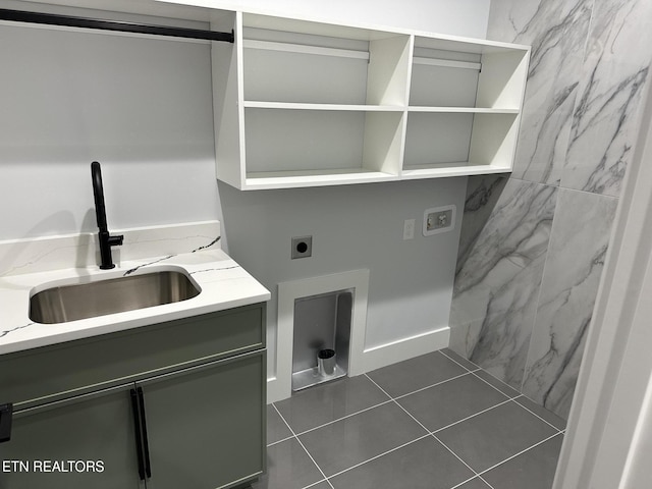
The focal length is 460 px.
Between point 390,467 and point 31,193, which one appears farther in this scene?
point 390,467

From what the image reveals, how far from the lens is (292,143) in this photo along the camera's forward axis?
2.10m

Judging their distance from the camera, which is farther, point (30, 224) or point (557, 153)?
point (557, 153)

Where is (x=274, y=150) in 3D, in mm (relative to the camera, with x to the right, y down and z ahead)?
(-229, -420, 2062)

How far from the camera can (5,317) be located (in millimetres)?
1366

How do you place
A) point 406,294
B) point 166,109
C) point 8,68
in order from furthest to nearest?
point 406,294
point 166,109
point 8,68

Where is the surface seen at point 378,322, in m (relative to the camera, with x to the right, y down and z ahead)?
(0.31, 0.46, 2.70)

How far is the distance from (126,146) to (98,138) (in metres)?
0.10

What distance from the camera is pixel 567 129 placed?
7.07 feet

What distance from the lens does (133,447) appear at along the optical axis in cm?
152

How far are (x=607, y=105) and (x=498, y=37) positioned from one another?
734 mm

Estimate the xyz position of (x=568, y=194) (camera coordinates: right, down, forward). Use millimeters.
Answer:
(1150, -239, 2189)

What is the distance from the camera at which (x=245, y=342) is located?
1.63 m

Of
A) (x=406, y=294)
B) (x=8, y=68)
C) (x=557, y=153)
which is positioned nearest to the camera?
(x=8, y=68)

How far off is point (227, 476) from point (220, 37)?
1604 mm

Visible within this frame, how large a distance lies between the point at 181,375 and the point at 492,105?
2.04m

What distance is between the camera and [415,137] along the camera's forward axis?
7.97ft

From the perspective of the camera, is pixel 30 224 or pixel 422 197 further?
pixel 422 197

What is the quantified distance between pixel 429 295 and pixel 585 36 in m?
1.57

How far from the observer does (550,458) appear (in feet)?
6.94

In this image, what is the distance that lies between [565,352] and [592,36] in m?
1.48

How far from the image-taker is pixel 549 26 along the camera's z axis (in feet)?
7.16

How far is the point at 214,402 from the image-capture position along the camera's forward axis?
164 cm
